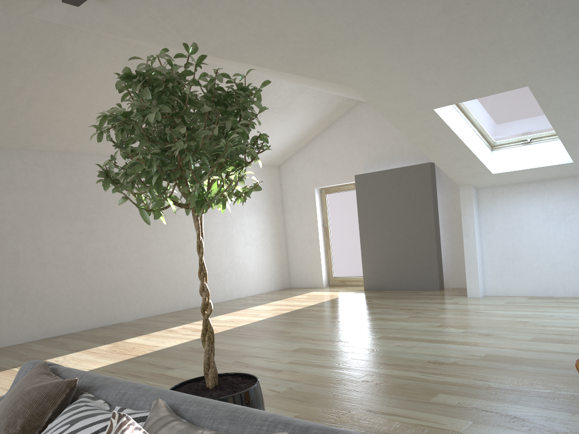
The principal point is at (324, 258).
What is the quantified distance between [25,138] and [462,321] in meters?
6.41

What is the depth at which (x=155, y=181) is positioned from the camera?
1.96 m

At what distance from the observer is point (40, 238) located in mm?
7391

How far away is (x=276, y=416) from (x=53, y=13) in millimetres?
5334

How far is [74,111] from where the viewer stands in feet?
22.6

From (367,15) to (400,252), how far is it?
5307 millimetres

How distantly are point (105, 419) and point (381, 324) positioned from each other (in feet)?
15.6

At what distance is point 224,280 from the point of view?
1002cm

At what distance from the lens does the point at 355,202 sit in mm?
10393

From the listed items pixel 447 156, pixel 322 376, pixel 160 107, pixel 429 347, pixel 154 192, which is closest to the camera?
pixel 160 107

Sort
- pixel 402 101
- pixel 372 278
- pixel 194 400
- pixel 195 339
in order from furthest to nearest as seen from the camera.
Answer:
pixel 372 278
pixel 195 339
pixel 402 101
pixel 194 400

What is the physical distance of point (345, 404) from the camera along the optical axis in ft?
11.4

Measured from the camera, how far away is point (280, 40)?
195 inches

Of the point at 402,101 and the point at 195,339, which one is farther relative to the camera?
the point at 195,339

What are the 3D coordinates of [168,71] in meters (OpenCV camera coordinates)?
(-0.62, -0.75, 2.01)

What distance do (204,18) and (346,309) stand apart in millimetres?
4393

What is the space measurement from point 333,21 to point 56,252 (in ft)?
18.0

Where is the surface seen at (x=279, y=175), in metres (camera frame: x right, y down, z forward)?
(-1.01, -1.88, 11.36)

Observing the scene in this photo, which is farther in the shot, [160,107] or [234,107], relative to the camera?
[234,107]

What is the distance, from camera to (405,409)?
3268mm

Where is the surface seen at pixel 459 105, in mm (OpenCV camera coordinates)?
(1671, -1895, 6204)

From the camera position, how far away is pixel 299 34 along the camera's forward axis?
4.82m

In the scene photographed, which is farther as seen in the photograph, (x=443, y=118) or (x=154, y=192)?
(x=443, y=118)
